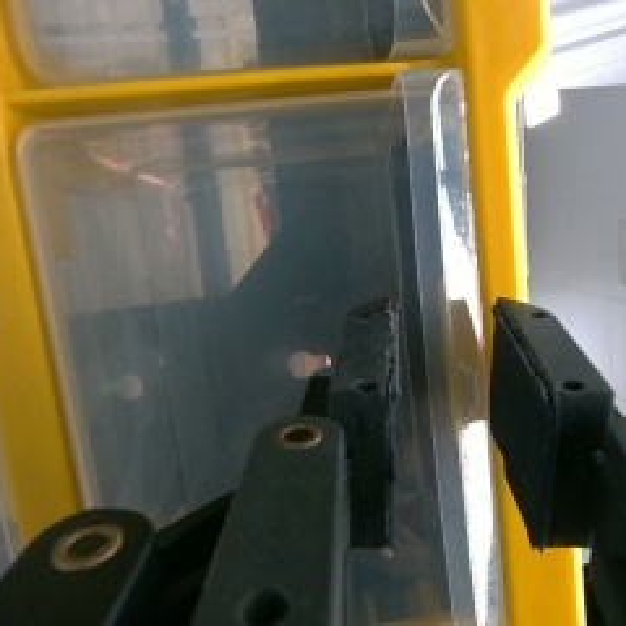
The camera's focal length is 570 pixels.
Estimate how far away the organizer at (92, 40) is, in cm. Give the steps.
Actual size ≈ 7.8 cm
Edges: (22, 41), (447, 41)
Size in the image = 447 - 22 = 425 px
Distance = focal length × actual size / size in the image = 570 × 7.8 / 425 = 10.5 cm
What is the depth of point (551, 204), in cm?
249.1
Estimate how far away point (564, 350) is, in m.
0.081
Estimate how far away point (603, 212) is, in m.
2.284
